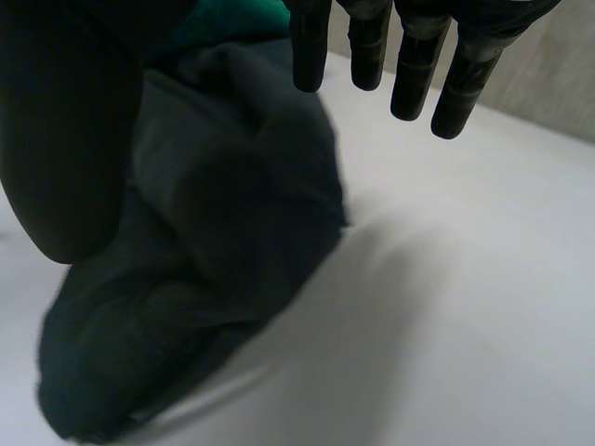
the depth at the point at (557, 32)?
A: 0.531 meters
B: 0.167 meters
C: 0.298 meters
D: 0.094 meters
A

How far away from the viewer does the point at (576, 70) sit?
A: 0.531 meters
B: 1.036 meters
A

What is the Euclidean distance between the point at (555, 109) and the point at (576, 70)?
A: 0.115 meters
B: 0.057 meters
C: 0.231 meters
B

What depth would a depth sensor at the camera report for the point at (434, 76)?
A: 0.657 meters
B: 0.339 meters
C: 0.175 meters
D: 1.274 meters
A

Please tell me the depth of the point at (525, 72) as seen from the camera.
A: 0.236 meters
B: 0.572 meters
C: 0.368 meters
B

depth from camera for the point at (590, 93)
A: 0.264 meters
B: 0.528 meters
B

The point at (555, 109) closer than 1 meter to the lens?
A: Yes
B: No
A

